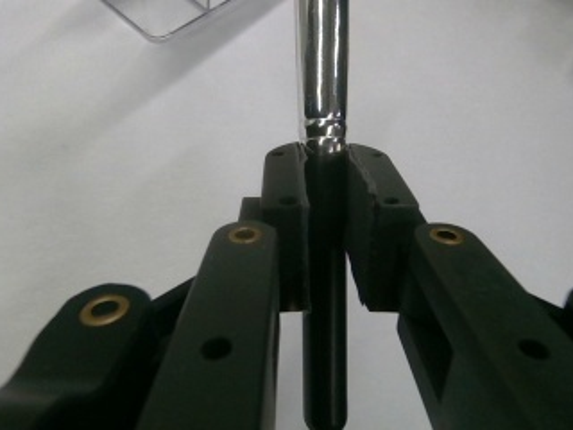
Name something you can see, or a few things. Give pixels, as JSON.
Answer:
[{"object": "clear box", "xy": [163, 13]}, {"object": "shiny ferrule", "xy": [321, 61]}]

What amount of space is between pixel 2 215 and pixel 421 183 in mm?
212

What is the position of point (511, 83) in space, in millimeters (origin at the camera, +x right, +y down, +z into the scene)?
(167, -98, 282)

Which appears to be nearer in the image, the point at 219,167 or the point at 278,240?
the point at 278,240

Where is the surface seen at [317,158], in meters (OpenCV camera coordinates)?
(0.009, -0.016, 0.107)

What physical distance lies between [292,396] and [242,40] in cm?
20.7

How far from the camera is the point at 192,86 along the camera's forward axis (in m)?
0.224

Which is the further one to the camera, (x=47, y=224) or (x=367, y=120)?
(x=367, y=120)

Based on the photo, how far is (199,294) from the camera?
0.211ft

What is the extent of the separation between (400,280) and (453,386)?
0.094 ft

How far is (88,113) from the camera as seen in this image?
20.4 centimetres

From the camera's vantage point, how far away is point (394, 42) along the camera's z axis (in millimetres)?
274

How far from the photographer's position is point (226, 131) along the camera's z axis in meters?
0.215

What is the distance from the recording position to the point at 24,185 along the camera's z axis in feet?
0.598

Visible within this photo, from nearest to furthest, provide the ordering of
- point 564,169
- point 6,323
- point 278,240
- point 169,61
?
point 278,240, point 6,323, point 169,61, point 564,169

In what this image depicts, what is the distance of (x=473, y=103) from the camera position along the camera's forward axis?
26.4cm

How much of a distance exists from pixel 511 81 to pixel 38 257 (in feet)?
1.046

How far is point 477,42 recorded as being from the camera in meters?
0.293
